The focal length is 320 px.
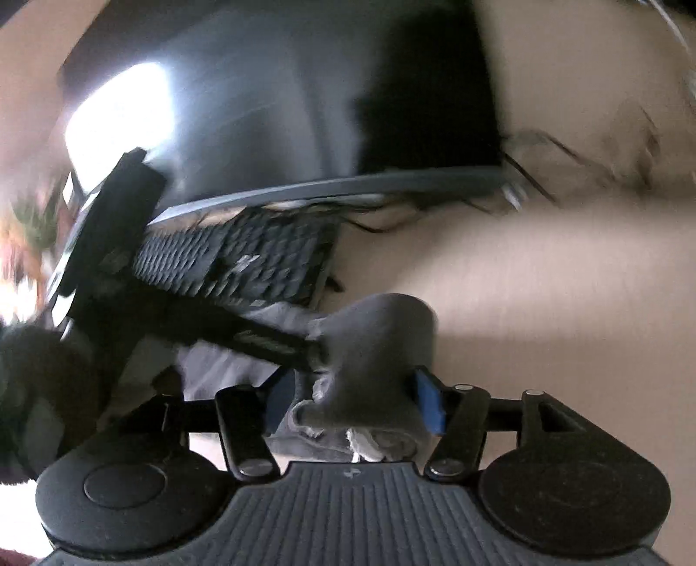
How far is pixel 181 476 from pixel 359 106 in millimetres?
246

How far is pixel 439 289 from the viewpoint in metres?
0.279

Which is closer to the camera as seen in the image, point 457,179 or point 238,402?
point 238,402

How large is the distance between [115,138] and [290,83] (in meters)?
0.326

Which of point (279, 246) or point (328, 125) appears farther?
point (279, 246)

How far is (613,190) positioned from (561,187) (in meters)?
0.084

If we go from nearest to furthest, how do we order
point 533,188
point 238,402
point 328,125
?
point 238,402, point 328,125, point 533,188

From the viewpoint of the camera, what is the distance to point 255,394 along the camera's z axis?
0.091 meters

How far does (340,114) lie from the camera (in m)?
0.226

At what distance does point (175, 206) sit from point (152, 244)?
0.101m

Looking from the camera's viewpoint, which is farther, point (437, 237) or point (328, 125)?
point (437, 237)

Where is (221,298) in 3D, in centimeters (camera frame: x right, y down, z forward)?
(-13.2, 0.4, 30.5)

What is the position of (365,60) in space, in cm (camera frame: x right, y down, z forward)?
(0.9, -16.9, 19.0)

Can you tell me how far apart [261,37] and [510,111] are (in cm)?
29.8

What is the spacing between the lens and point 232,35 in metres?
0.207

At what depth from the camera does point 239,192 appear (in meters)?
0.319

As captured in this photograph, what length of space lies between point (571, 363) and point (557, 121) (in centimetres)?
30.4

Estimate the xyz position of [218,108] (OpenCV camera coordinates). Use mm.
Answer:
(-133, -184, 261)

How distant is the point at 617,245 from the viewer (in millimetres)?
250

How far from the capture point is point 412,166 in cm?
22.9

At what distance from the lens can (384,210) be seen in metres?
0.412

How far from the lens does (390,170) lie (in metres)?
0.239

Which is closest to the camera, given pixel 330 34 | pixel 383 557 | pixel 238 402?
pixel 383 557
